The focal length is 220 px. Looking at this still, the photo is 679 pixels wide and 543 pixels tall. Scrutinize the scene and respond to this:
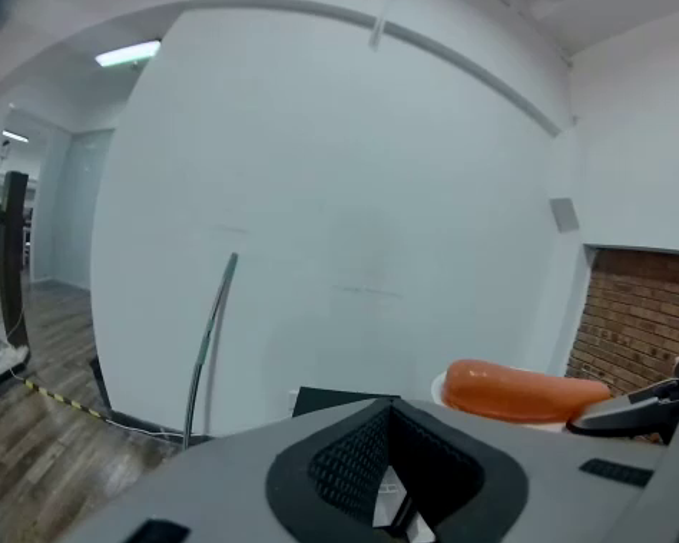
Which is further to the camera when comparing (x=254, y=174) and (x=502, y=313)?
(x=502, y=313)

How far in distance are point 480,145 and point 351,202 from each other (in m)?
0.71

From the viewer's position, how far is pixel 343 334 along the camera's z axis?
841 millimetres

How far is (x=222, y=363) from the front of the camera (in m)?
0.81

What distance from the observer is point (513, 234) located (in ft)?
2.93

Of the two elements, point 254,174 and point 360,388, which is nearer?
point 254,174

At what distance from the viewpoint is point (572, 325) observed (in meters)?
0.83

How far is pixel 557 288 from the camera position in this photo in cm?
88.2

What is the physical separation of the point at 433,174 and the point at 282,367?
101.4 centimetres

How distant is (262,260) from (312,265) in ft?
0.60

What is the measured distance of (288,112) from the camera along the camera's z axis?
754 millimetres

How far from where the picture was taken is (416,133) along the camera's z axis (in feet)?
2.65

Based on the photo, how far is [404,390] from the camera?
0.89 m

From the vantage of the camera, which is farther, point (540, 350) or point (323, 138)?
point (540, 350)

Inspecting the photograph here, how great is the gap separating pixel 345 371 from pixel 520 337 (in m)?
1.05

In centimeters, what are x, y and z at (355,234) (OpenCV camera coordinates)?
(6.0, -14.2, 81.9)

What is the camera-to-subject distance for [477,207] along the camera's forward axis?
859 mm

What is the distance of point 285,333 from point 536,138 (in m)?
1.72

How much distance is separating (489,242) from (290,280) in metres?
0.91

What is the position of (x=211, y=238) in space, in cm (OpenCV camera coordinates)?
(-47.0, -12.5, 76.9)

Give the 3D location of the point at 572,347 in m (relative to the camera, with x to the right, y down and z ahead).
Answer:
(1.451, 0.460, 0.822)
